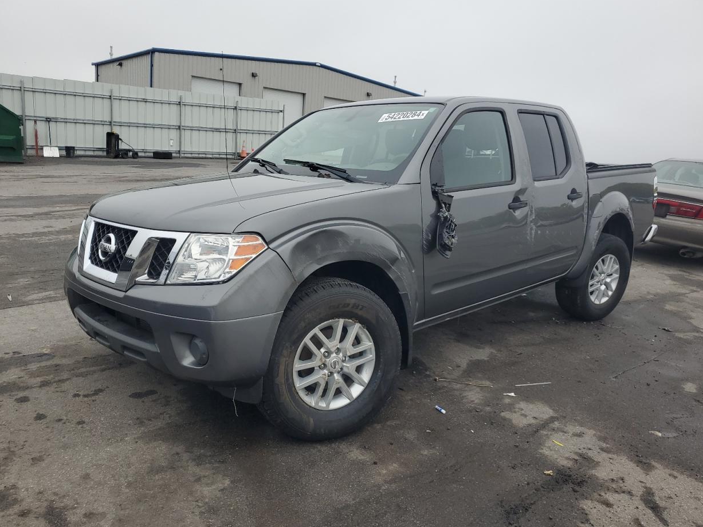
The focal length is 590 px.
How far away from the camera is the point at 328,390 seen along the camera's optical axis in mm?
2991

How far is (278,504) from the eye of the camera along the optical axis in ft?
8.24

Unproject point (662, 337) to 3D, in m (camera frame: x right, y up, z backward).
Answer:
(2.70, -0.64, -5.12)

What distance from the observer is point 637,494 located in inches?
107

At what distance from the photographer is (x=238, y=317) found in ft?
8.37

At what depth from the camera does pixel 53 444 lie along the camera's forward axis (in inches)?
112

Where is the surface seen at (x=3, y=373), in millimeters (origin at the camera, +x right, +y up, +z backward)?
(-2092, -664, -3585)

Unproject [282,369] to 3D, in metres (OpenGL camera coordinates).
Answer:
(-0.32, -0.49, -2.75)

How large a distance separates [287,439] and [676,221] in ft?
23.1

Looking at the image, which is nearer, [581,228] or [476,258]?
[476,258]

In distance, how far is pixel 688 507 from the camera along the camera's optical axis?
264 cm

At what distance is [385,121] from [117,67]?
109 feet

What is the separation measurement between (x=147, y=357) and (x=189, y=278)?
0.44 m

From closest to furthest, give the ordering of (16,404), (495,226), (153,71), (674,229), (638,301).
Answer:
(16,404) < (495,226) < (638,301) < (674,229) < (153,71)

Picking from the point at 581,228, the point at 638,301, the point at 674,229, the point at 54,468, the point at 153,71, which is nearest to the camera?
the point at 54,468

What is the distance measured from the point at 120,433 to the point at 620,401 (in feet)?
9.74

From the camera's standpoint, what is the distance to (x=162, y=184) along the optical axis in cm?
349

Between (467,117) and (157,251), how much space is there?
7.14 ft

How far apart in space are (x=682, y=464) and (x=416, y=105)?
8.40ft

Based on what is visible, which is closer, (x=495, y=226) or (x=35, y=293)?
(x=495, y=226)

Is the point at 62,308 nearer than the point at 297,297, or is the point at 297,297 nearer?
the point at 297,297

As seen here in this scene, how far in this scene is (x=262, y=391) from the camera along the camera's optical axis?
273cm

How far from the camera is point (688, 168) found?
361 inches
